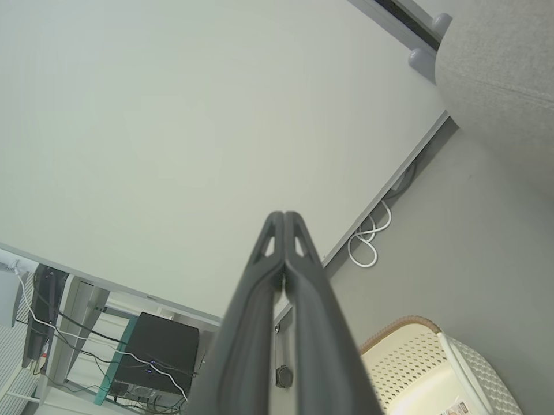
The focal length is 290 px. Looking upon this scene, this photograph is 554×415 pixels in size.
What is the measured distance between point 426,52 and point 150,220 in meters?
0.79

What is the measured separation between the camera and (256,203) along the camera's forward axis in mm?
769

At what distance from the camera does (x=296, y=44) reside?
1.904 feet

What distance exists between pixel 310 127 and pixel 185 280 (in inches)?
23.79

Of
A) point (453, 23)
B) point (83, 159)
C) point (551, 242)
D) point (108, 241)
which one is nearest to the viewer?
point (453, 23)

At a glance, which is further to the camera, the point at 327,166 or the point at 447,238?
the point at 327,166

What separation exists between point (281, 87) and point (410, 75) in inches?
11.56

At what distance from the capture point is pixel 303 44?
581 mm

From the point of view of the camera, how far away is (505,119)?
0.24 m

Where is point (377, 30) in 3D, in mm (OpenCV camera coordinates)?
(210, -373, 573)

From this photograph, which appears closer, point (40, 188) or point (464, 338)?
point (464, 338)

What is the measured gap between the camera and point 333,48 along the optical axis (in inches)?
23.10

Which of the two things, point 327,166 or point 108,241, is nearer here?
point 327,166

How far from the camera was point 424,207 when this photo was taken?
2.321ft

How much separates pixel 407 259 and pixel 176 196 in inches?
24.07

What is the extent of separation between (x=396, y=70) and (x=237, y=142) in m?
0.40

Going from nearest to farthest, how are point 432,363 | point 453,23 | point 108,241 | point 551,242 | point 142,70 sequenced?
point 453,23 < point 551,242 < point 432,363 < point 142,70 < point 108,241

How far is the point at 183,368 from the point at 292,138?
1791mm

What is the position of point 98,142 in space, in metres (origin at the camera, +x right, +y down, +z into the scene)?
(-0.417, -0.153, 0.663)

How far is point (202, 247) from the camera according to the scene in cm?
83.3

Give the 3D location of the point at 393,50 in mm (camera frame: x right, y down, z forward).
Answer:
(254, -343, 593)

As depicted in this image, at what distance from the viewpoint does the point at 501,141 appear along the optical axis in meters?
0.27

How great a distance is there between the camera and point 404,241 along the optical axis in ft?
2.38
